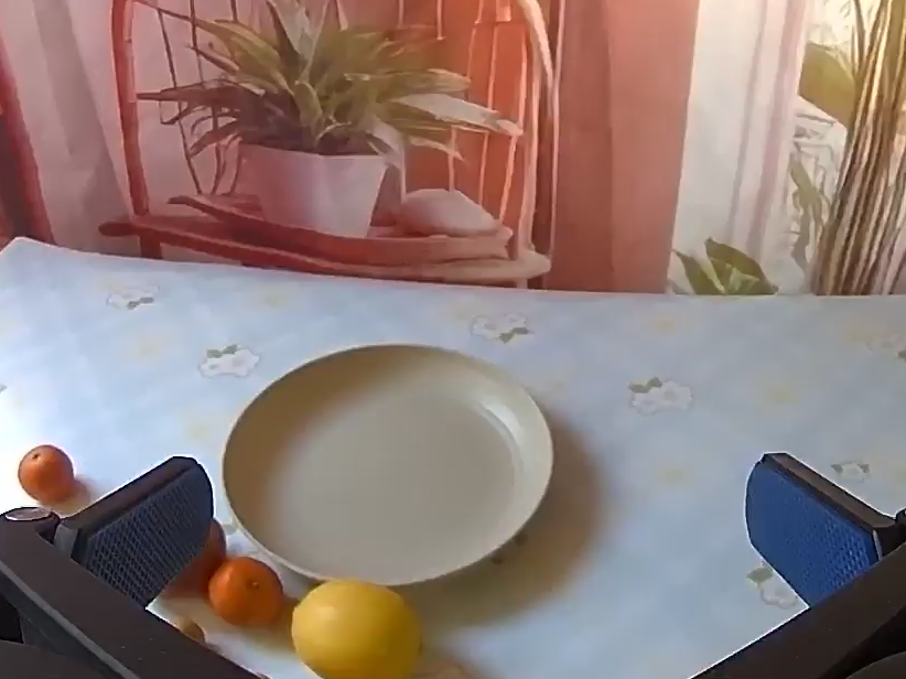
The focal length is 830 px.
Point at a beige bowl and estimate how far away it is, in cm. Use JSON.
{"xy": [391, 465], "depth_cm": 49.5}
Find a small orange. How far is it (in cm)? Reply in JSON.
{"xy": [244, 590], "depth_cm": 38.7}
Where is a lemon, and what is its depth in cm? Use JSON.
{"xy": [354, 629], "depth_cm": 35.1}
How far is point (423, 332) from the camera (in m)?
0.613
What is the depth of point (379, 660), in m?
0.348
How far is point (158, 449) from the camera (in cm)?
50.9
